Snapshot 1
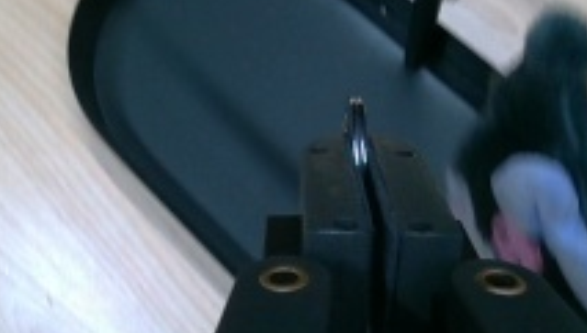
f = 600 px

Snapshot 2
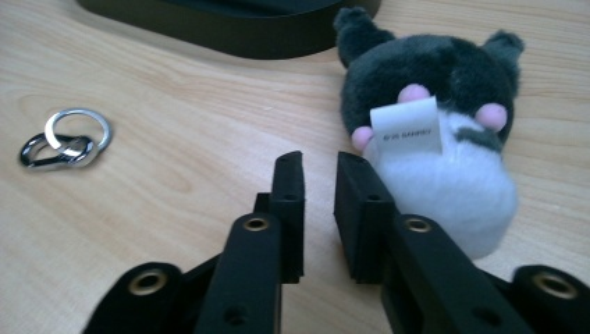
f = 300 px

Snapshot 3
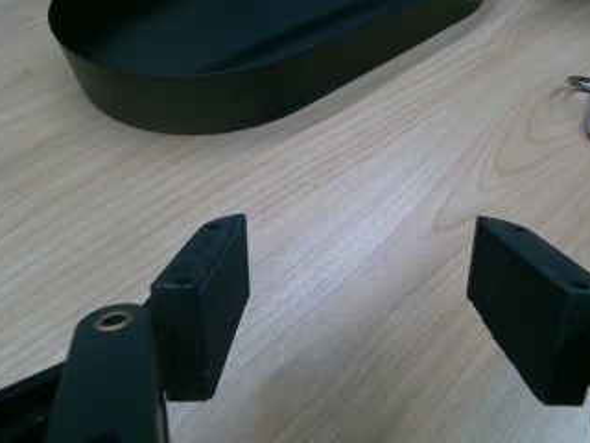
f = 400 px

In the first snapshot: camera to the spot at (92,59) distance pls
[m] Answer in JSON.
{"value_m": 0.326}

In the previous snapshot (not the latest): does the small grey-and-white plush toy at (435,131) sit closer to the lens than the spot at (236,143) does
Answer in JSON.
{"value": true}

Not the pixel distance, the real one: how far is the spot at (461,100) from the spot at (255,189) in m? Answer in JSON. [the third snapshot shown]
{"value_m": 0.117}

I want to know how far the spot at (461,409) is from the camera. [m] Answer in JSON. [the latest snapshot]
{"value_m": 0.113}

